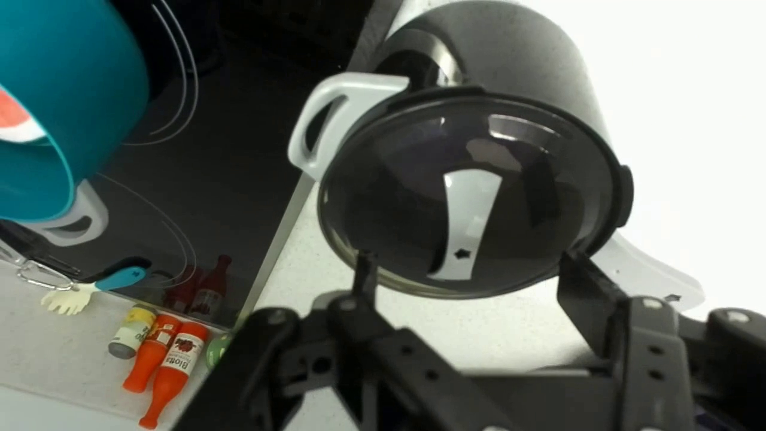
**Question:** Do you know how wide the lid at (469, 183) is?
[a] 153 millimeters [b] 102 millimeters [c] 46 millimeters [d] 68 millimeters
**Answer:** b

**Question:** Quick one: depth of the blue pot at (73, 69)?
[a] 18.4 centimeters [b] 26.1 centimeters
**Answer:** a

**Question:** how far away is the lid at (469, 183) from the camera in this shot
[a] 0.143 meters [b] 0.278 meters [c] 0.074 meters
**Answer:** a

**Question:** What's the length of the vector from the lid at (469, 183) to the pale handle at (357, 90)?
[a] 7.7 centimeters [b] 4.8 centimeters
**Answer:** b

